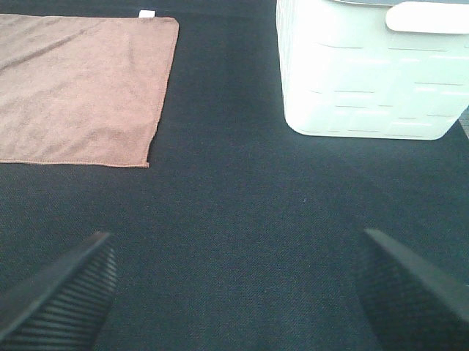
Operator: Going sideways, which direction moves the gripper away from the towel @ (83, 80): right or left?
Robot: Right.
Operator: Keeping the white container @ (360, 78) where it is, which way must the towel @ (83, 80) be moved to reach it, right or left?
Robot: Right.
